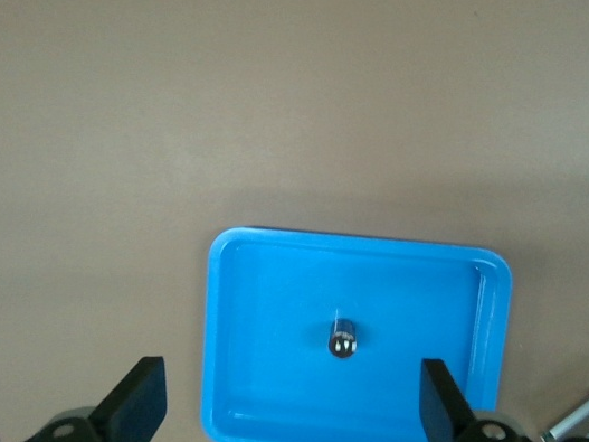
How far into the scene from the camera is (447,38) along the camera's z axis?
0.461m

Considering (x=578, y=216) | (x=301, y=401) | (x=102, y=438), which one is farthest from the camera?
(x=301, y=401)

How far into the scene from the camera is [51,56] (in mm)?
519

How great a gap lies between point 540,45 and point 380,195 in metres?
0.236

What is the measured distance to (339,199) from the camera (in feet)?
1.627

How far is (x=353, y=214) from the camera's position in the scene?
1.626 ft

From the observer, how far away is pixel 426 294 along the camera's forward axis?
0.495 metres

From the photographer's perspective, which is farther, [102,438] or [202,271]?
[202,271]

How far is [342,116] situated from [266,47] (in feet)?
0.379

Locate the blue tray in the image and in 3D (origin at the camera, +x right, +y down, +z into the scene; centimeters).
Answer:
(273, 314), at (-2.5, 11.2, 51.9)

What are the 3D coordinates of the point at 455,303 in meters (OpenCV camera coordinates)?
(0.187, 0.096, 0.492)

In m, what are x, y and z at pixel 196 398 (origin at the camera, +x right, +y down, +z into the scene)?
(-0.122, 0.221, 0.546)

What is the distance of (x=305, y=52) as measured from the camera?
482 mm

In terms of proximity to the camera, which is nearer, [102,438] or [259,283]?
[102,438]

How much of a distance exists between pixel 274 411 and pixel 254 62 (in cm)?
41.5

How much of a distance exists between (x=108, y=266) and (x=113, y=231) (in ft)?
0.147

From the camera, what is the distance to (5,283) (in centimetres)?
55.8

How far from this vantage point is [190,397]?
546 millimetres
